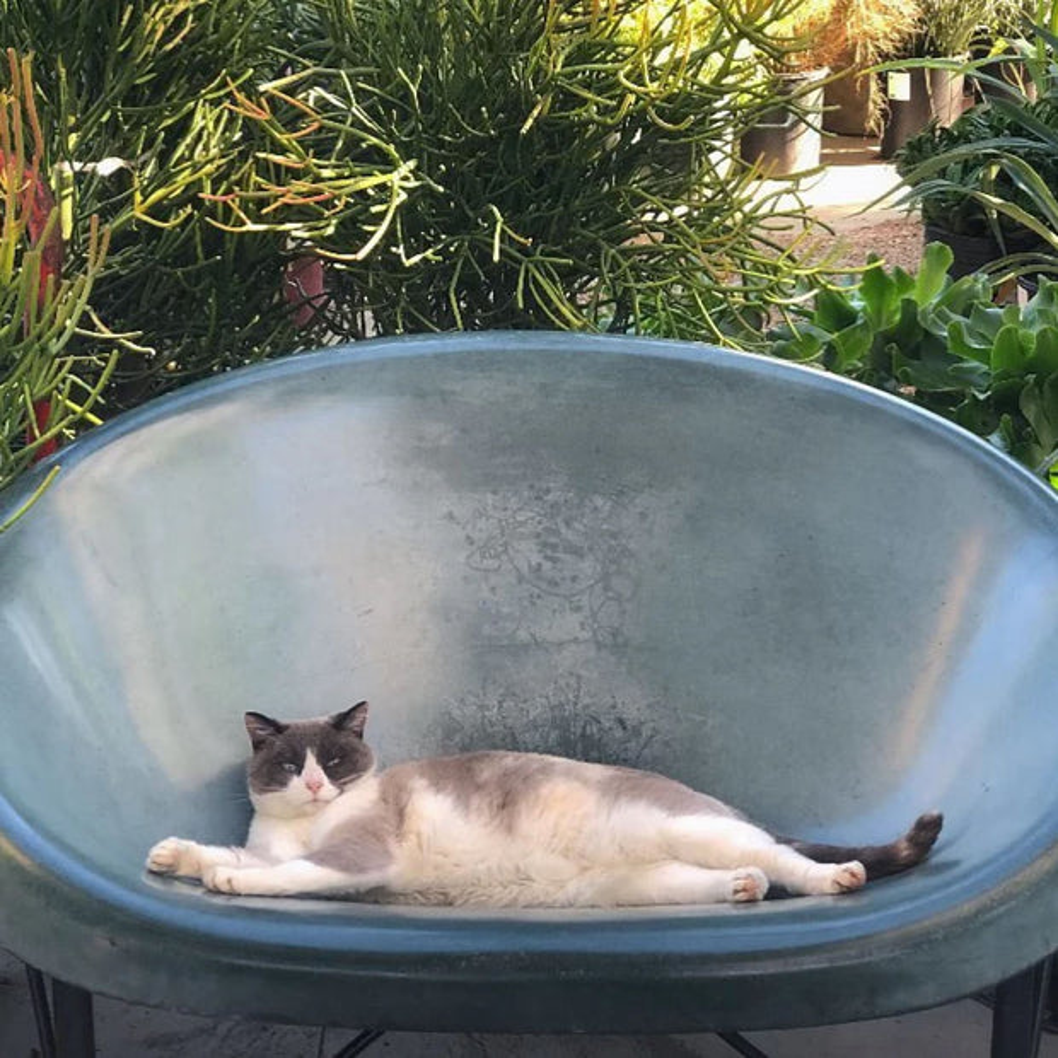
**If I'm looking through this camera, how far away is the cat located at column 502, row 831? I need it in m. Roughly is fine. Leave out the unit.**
2.0

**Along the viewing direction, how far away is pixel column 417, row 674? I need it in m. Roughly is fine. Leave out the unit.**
2.2

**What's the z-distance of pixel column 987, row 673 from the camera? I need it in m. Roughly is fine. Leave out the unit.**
1.9

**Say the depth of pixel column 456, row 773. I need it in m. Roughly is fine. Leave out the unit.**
2.0

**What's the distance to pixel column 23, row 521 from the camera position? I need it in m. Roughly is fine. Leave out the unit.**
1.9

